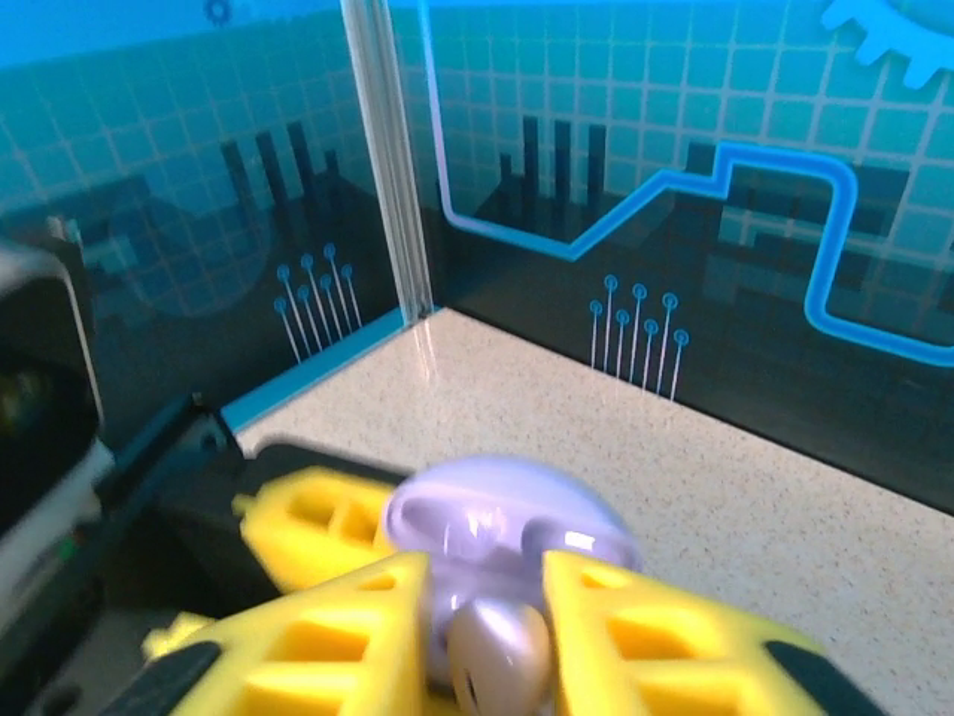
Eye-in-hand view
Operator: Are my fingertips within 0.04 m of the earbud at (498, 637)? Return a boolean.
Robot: true
